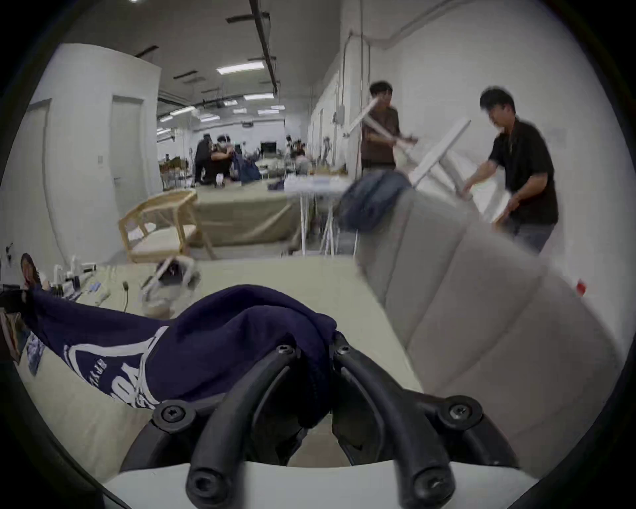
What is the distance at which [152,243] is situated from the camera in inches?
37.34

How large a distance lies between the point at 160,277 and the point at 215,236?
135.9 cm

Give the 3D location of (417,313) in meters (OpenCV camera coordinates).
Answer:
(0.223, 0.130, 0.373)

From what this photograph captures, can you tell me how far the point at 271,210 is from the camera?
1763mm

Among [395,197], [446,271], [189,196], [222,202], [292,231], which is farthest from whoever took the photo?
[292,231]

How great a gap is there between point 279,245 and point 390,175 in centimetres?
160.1

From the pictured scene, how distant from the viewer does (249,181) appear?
8.008 ft

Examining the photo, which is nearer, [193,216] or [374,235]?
[374,235]

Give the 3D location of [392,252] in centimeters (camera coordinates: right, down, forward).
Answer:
(19.9, -0.8, 48.2)

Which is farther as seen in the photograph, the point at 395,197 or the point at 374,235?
the point at 374,235

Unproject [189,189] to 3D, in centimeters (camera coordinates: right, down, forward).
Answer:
(-94.6, -48.6, 113.2)

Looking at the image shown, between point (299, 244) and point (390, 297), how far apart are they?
1554 millimetres

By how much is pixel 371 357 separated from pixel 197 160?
3182 mm

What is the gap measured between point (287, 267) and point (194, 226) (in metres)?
0.898

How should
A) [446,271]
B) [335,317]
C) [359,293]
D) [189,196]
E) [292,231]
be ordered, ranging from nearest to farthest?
[446,271] < [335,317] < [359,293] < [189,196] < [292,231]

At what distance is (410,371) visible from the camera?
0.376 metres

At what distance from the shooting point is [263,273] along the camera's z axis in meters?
0.718

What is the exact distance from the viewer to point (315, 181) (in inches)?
43.26

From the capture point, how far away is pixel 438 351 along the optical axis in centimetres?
29.3

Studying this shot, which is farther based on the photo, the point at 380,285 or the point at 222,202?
the point at 222,202

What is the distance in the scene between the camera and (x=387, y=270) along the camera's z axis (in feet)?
1.682

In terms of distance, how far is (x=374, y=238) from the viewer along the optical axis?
0.584 metres

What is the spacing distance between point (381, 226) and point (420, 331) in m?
0.310
